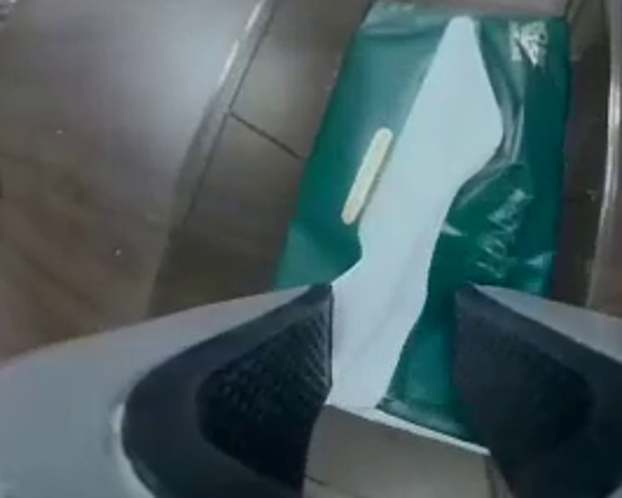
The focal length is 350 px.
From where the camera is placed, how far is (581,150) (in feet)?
0.50

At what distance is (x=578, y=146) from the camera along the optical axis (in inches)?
6.07

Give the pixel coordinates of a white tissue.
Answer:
[447, 146]

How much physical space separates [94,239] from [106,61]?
0.16 meters

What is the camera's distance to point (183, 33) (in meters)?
0.26

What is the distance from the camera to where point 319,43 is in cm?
21.8

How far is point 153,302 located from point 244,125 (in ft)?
0.47

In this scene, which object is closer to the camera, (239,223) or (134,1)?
(239,223)

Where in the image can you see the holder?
[592, 66]

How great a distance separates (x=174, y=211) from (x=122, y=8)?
0.23 meters

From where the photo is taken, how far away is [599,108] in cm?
14.4

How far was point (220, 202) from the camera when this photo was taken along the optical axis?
0.24m

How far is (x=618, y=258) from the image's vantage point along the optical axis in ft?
0.49

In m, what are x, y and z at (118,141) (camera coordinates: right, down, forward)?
(-0.164, -0.078, 0.282)

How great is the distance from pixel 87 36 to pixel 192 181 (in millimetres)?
233

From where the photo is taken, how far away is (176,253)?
0.26 metres

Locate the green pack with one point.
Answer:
[517,206]

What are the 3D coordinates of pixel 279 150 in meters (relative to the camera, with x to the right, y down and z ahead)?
(-0.022, -0.062, 0.227)

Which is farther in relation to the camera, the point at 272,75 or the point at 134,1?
the point at 134,1

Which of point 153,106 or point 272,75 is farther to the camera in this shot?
point 153,106
